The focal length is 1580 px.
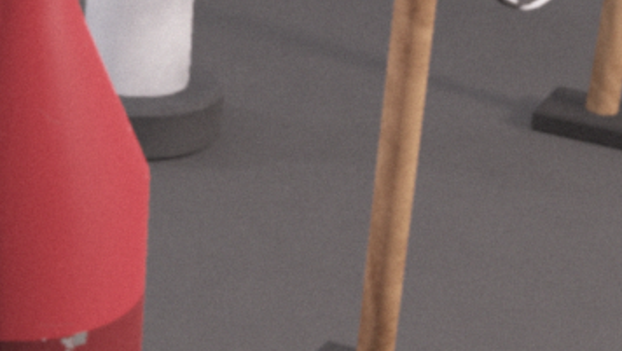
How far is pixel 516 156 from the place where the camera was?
101.3 cm

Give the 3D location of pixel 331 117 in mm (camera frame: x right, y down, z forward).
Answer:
(13, -38, 1049)

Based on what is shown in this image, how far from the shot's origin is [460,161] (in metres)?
0.997

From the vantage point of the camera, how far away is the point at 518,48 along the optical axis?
1224 mm

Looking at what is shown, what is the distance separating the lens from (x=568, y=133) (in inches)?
41.25

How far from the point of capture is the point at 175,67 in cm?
96.2

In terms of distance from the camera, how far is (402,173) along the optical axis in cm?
64.0

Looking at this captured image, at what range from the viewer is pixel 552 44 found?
1.240 meters

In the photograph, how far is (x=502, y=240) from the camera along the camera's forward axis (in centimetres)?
89.3

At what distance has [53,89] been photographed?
43.2 cm
